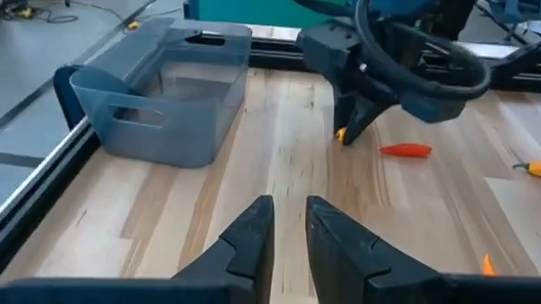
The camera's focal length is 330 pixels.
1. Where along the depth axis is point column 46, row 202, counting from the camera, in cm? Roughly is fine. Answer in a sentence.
Seen from the camera, point column 46, row 202 lies at a depth of 28 centimeters.
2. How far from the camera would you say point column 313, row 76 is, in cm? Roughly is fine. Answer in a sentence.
In this image, the depth of point column 313, row 76 is roughly 50 centimeters.
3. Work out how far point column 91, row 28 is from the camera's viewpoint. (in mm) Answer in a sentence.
The camera sees point column 91, row 28 at a depth of 2888 millimeters.
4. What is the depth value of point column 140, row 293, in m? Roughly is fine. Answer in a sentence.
From where the picture was taken, point column 140, row 293 is about 0.03 meters away.
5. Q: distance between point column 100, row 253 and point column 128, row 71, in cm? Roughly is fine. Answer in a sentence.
Measured in 3D, the distance from point column 100, row 253 to point column 128, row 71 is 24 centimeters.
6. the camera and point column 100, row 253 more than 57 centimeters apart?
No.
